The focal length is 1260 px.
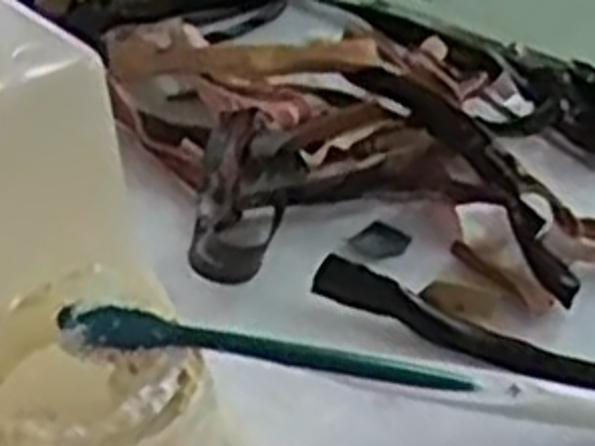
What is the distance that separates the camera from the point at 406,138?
52.7 centimetres

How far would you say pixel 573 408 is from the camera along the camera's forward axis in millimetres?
382

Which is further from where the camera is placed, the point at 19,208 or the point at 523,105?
the point at 523,105

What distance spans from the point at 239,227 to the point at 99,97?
11.8 cm

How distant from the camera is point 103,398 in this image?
0.394m

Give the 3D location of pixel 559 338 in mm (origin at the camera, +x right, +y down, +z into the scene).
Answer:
(89, 39, 426)

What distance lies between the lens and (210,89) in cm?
56.8

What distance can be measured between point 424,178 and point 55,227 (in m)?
0.172

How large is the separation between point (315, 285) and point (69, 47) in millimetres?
126

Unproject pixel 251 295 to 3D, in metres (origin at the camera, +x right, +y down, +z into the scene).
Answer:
(-0.017, 0.027, 0.462)

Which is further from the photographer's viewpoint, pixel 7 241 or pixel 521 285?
pixel 521 285

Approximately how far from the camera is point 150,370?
372 millimetres

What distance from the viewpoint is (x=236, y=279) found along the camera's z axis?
17.95 inches

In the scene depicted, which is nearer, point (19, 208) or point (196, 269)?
point (19, 208)

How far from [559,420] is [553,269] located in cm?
8.1

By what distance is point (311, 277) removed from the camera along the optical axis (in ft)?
1.503

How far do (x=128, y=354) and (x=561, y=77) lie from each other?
285 millimetres

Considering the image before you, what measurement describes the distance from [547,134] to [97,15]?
0.238 metres

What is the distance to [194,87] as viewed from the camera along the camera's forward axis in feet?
1.881

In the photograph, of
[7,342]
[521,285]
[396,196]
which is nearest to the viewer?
[7,342]

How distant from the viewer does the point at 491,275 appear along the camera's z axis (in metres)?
0.451

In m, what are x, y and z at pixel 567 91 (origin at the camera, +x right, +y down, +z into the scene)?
(0.119, -0.057, 0.563)

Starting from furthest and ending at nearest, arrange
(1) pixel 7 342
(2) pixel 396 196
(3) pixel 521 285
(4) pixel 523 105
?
(4) pixel 523 105, (2) pixel 396 196, (3) pixel 521 285, (1) pixel 7 342
